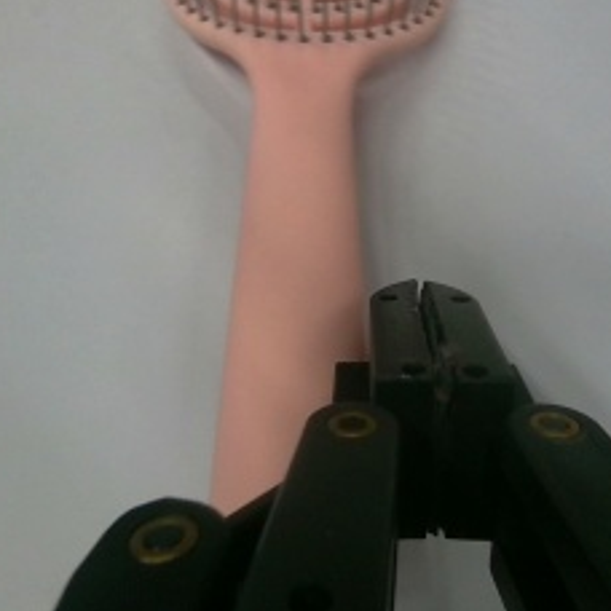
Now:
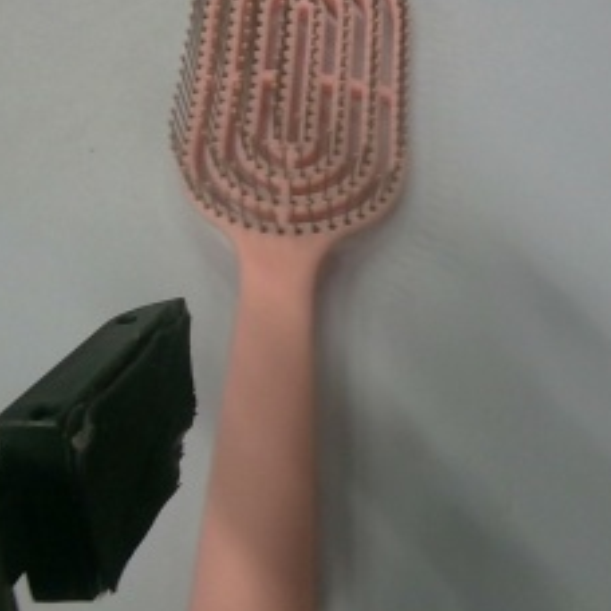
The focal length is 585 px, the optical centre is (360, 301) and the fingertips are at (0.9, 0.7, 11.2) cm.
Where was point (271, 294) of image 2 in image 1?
[297, 105]
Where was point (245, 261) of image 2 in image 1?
[259, 76]
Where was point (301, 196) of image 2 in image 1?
[327, 4]
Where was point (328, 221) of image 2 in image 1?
[364, 30]
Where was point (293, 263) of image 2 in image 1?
[322, 76]
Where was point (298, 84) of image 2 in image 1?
out of view
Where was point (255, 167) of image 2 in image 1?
out of view
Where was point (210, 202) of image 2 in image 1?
[208, 14]
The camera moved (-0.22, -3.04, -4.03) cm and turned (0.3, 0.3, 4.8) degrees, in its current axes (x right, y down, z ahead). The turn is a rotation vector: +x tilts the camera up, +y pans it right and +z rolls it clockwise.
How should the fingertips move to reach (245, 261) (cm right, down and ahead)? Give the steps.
Same point in image 1: (259, 76)
Lens distortion: small
With the camera's turn undone = (259, 76) rotated by (-0.3, -0.3, -4.8) degrees = (238, 89)
Shift in y = 89 - 261 = -172 px
Pixels from centre = 89 - 301 = -212 px
Depth = (focal length * move down - pixels from centre * move ahead) / shift = (585 * (-3.04) - (-212) * (-4.03)) / (-172) = (-1778.4 - 854.36) / (-172) = -2632.76 / (-172) = 15.3 cm
Right of the camera = (x - centre x) * depth / focal length = (245 - 360) * 15.3 / 585 = -3.0 cm
Down from the camera = (y - centre y) * depth / focal length = (261 - 301) * 15.3 / 585 = -1.0 cm
Offset = (right, down, depth) - fingertips = (-3.0, -1.0, 15.3) - (0.9, 0.7, 11.2) = (-3.9, -1.7, 4.1) cm
Between the fingers? no
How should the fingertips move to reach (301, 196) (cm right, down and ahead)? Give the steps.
Same point in image 1: (327, 4)
Lens distortion: small
With the camera's turn undone = (327, 4) rotated by (-0.3, -0.3, -4.8) degrees = (299, 12)
Shift in y = 12 - 196 = -184 px
Pixels from centre = 12 - 301 = -289 px
Depth = (focal length * move down - pixels from centre * move ahead) / shift = (585 * (-3.04) - (-289) * (-4.03)) / (-184) = (-1778.4 - 1164.67) / (-184) = -2943.07 / (-184) = 16.0 cm
Right of the camera = (x - centre x) * depth / focal length = (301 - 360) * 16.0 / 585 = -1.6 cm
Down from the camera = (y - centre y) * depth / focal length = (196 - 301) * 16.0 / 585 = -2.9 cm
Offset = (right, down, depth) - fingertips = (-1.6, -2.9, 16.0) - (0.9, 0.7, 11.2) = (-2.5, -3.6, 4.8) cm
Between the fingers? no
